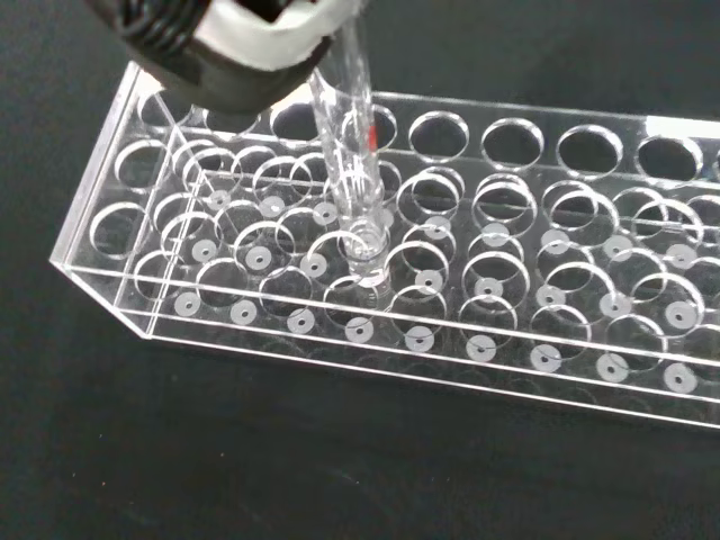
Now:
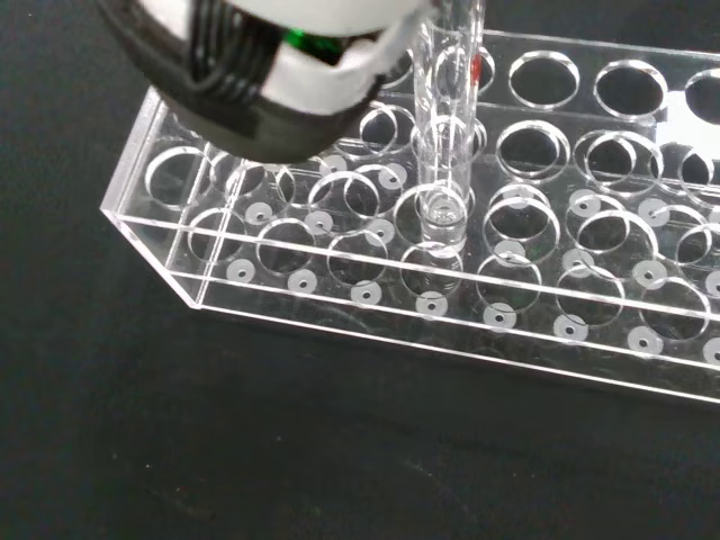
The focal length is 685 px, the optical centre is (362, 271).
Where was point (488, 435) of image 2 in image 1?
[408, 446]
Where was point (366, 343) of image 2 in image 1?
[302, 365]
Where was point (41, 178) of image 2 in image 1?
[4, 219]
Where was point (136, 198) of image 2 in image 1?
[82, 250]
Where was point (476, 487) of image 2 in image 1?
[397, 492]
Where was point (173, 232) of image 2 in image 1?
[119, 278]
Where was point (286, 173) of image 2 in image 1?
[224, 214]
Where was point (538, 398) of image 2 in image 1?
[452, 411]
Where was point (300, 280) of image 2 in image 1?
[242, 310]
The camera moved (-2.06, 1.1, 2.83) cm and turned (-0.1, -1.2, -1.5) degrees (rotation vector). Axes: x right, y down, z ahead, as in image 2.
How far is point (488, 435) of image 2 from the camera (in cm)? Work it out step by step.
Same point in image 1: (408, 446)
Lens distortion: small
Without the rotation = (408, 446) rotated by (0.1, 1.2, 1.5) degrees = (418, 446)
Shift in x = 418 - 488 = -70 px
Pixels from centre = 418 - 362 = 56 px
Depth = (focal length · move right - pixels from centre · move ahead) / shift = (685 · (-2.06) - 56 · 2.83) / (-70) = (-1411.1 - 158.48) / (-70) = -1569.58 / (-70) = 22.4 cm
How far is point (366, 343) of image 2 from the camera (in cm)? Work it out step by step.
Same point in image 1: (302, 365)
Lens distortion: small
Without the rotation = (302, 365) rotated by (0.1, 1.2, 1.5) degrees = (314, 362)
Shift in x = 314 - 366 = -52 px
Pixels from centre = 314 - 362 = -48 px
Depth = (focal length · move right - pixels from centre · move ahead) / shift = (685 · (-2.06) - (-48) · 2.83) / (-52) = (-1411.1 - (-135.84)) / (-52) = -1275.26 / (-52) = 24.5 cm
